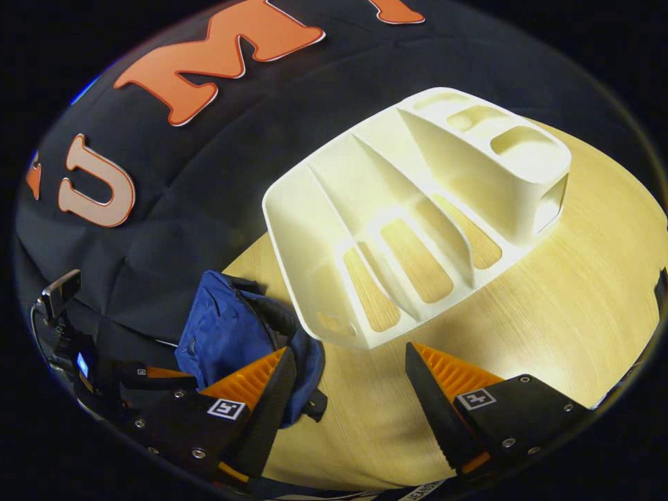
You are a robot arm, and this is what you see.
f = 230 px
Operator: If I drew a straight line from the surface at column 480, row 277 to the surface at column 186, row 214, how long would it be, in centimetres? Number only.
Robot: 62.1
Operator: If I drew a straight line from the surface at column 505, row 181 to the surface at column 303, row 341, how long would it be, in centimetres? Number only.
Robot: 35.1
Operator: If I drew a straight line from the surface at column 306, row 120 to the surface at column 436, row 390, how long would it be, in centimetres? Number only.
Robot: 51.1
